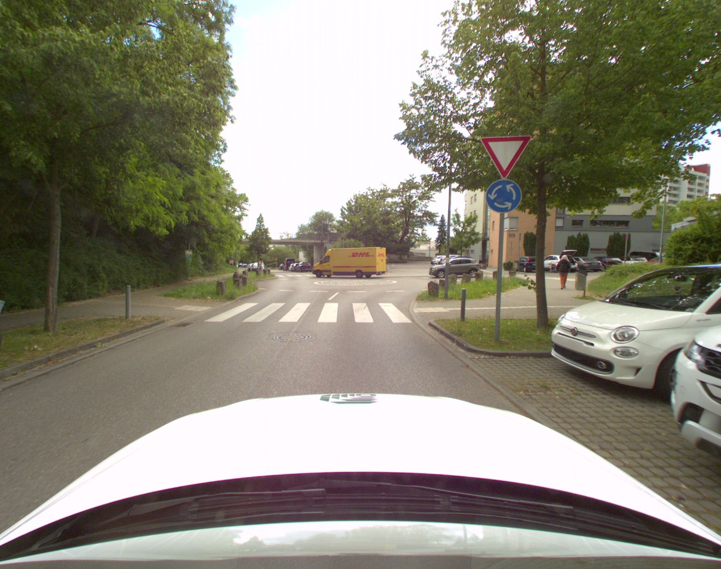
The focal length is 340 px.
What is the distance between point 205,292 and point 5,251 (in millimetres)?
5803

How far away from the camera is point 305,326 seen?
8281mm

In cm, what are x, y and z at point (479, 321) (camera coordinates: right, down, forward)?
(270, 82, 806)

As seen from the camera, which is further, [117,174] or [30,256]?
[30,256]

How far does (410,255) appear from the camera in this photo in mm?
74315

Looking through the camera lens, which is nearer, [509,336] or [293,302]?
[509,336]

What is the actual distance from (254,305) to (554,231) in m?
40.8

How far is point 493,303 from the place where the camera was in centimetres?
1213

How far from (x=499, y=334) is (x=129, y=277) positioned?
14216 millimetres

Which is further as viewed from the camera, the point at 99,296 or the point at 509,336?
the point at 99,296

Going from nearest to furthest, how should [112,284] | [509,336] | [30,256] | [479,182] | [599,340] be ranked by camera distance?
[599,340] → [509,336] → [479,182] → [30,256] → [112,284]

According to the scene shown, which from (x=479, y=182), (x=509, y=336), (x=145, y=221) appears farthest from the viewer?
(x=145, y=221)

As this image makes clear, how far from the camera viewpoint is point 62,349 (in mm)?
5333

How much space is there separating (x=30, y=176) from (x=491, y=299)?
13.5m

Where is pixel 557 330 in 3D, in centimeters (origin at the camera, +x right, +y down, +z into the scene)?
(274, 62, 501)

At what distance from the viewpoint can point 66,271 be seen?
9.85 m

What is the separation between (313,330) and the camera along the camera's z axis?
311 inches

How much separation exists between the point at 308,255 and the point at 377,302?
2424 inches

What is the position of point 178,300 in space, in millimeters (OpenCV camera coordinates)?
(-6505, 552, 12028)

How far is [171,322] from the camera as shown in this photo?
8336 millimetres

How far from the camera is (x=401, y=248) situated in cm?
6199

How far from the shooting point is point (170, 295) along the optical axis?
42.7 feet

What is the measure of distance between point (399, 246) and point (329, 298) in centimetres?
4858
